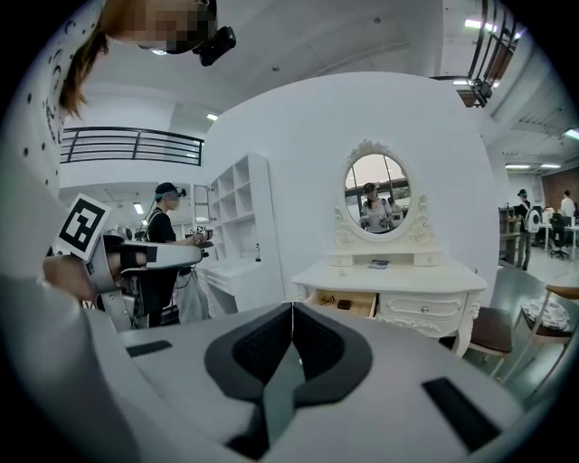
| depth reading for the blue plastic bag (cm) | not in view |
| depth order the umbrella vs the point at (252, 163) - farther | can't see any umbrella |
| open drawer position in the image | (343, 301) |
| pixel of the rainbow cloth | not found |
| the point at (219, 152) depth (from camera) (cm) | 213 |
